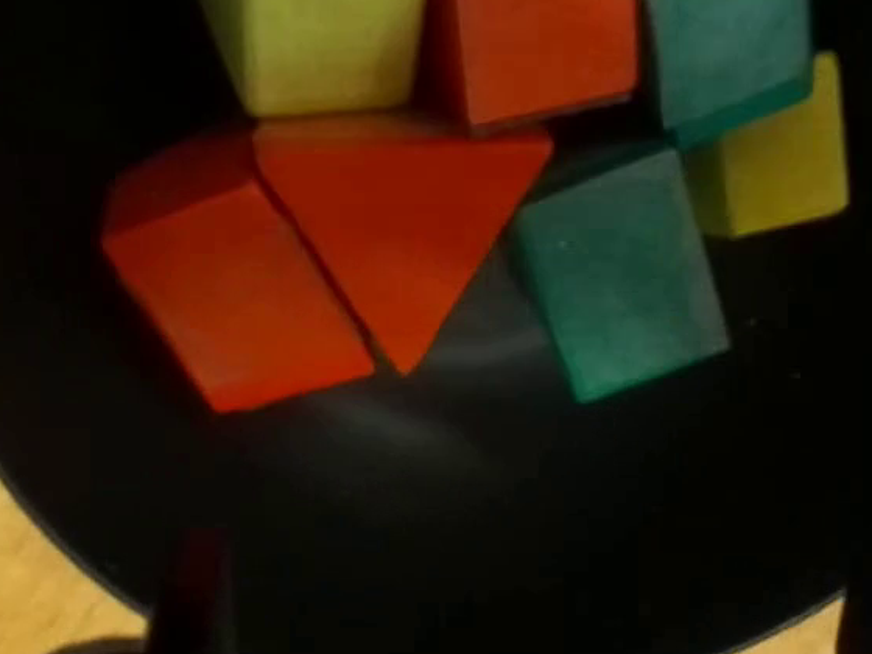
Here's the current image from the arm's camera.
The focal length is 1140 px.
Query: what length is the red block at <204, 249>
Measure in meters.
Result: It's about 0.046 meters long.
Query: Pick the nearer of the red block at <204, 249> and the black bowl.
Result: Looks like the red block.
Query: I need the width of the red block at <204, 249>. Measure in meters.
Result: 0.028 meters, roughly.
